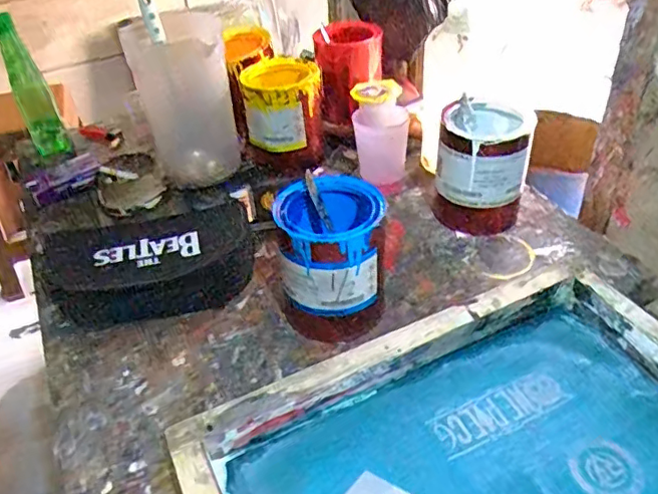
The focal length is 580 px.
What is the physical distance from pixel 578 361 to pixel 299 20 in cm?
219.1

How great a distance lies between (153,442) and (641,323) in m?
0.470

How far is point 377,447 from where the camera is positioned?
20.15 inches

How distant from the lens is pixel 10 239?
172.5cm

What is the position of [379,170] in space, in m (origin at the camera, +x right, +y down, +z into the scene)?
(0.072, -0.109, 0.826)

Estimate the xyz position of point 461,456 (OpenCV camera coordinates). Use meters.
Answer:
(0.114, 0.179, 0.500)

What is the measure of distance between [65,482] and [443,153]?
522mm

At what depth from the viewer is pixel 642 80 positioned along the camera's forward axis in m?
0.689

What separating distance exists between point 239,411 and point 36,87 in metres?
0.840

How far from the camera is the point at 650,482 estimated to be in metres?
0.469

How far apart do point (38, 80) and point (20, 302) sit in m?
0.819

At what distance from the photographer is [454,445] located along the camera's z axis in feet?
1.671

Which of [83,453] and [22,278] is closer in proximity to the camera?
[83,453]

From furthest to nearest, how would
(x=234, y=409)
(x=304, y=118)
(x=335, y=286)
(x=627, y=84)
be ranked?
1. (x=304, y=118)
2. (x=627, y=84)
3. (x=335, y=286)
4. (x=234, y=409)

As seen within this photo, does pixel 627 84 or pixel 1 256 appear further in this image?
pixel 1 256

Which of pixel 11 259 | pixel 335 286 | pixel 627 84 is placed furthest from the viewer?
pixel 11 259

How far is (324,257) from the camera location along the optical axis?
0.556 meters

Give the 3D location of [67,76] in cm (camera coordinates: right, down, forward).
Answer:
(-96.7, -62.9, 215.9)

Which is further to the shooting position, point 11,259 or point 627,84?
point 11,259

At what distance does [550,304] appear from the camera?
61.3 cm

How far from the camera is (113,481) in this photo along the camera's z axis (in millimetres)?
505

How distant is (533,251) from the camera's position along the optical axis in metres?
0.711

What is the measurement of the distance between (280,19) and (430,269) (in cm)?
176.7
